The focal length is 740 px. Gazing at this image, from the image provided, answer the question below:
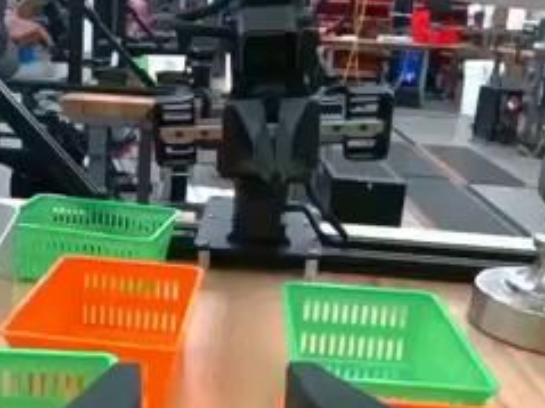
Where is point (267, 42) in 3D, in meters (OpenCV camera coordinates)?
(-0.007, -0.123, 0.589)

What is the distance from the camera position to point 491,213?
133.26 inches

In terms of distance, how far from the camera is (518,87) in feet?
15.317

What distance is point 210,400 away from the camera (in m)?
0.491

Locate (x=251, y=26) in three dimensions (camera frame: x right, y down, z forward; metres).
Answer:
(-0.019, -0.136, 0.591)

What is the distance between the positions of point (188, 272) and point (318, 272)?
0.714 feet

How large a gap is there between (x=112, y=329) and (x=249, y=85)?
0.224 m

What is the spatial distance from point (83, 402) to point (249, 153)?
0.506 meters

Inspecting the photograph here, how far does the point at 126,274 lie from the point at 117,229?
7.07 inches

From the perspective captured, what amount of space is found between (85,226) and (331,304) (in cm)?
30.5

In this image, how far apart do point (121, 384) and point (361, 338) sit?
1.585ft

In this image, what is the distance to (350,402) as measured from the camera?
0.296ft

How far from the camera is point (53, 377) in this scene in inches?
14.98

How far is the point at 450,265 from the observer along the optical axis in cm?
77.4

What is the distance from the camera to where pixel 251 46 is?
58.6 centimetres

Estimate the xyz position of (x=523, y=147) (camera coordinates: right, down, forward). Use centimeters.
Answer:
(145.6, -32.0, 469.8)

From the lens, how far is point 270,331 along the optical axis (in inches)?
23.94

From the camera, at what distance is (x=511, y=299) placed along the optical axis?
0.648m
